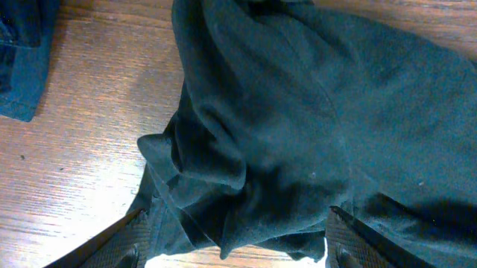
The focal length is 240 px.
Prompt: Is the dark cloth located at (27,21) positioned to the left or right of the gripper in this frame?
Response: left

Prompt: Along the line the hand is pointing, how far ahead of the fingertips does the black cloth located at (323,120) lie? (in centimetres)
Response: 6.2

Prompt: Along the approach direction, how far is the dark cloth located at (27,21) past the fingertips? (in centimetres)
Response: 5.8

Prompt: Please report the left/right offset of the black cloth located at (323,120) from the gripper. (in centimetres) Count right as positive.
Response: 5.1

Prompt: in gripper frame, up/down to the dark cloth located at (27,21)? (in centimetres) Count down as positive.
Response: -7.0

